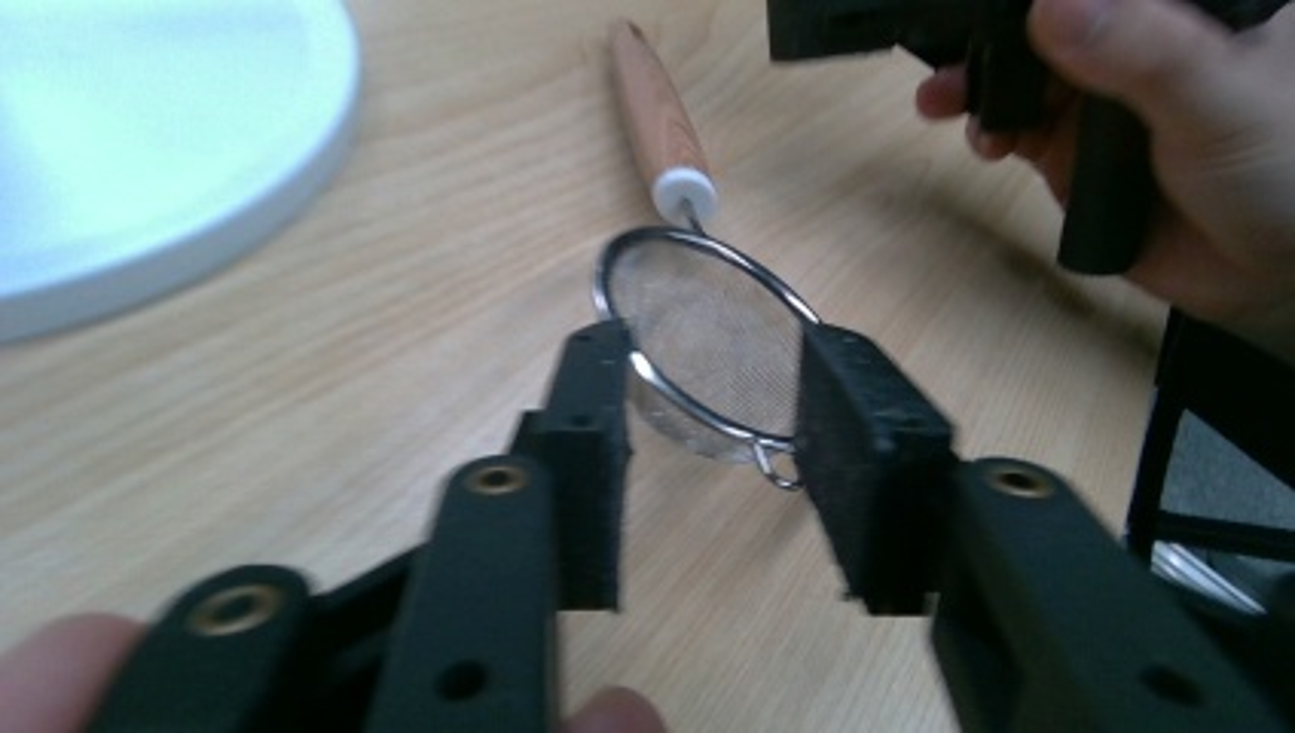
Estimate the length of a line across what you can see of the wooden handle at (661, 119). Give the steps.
True size ≈ 1.8 cm
Edges: (630, 130), (685, 112)
Apparent size = √((685 − 630)² + (130 − 112)²) = 58 px
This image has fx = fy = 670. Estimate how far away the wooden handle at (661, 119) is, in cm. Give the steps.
Depth = focal length × true size ÷ apparent size = 670 × 1.8 ÷ 58 = 20.8 cm
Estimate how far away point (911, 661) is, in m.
0.151
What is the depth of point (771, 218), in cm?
23.7
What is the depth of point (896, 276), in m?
0.241
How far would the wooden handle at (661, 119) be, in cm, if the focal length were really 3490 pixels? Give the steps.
Depth = focal length × true size ÷ apparent size = 3490 × 1.8 ÷ 58 = 108.3 cm
